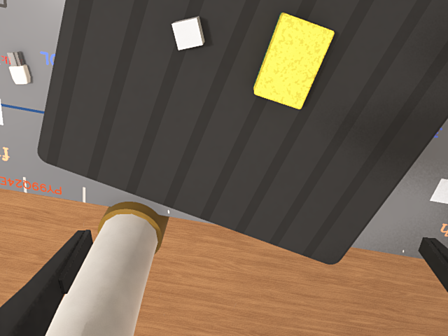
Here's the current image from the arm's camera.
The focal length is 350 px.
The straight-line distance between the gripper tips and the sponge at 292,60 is 11.9 inches.
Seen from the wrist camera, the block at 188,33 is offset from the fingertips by 1.9 inches to the left.
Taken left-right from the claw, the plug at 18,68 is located 9.6 inches to the left.
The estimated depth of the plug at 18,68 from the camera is 15.6 inches.
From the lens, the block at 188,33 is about 14.2 inches away.
